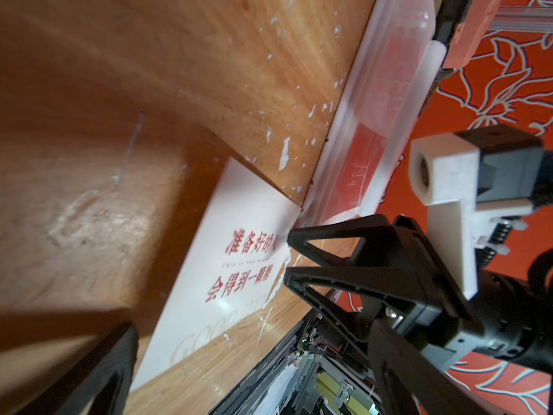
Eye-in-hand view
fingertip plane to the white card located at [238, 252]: 2.0 in.
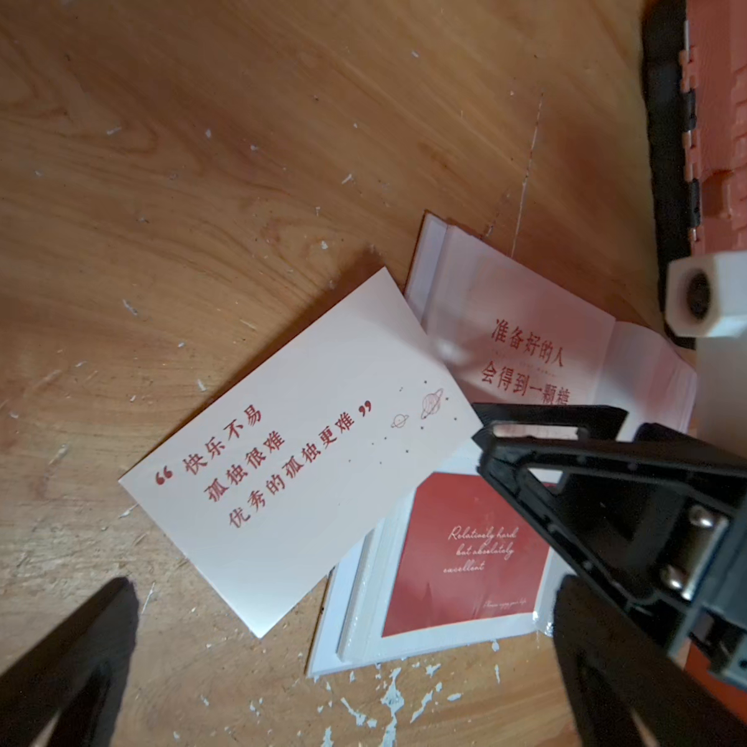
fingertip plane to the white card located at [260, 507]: 3.3 in.
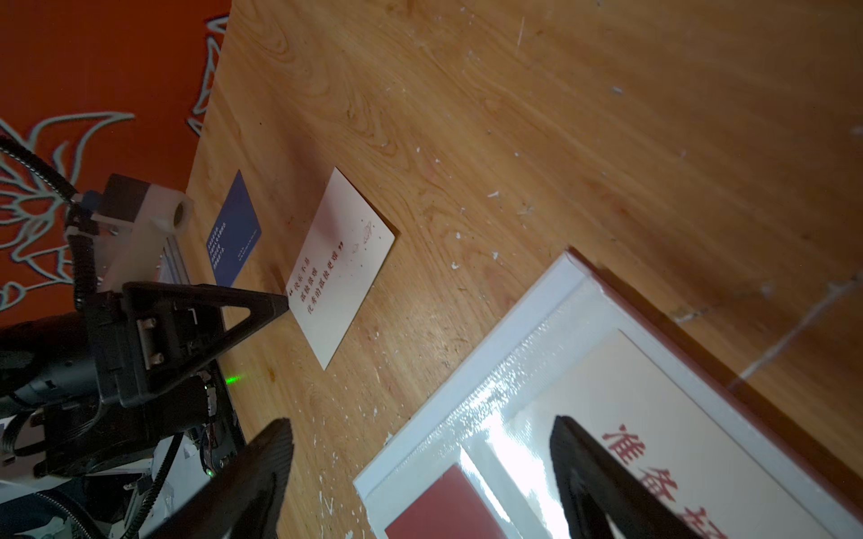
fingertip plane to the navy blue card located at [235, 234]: 11.8 in.
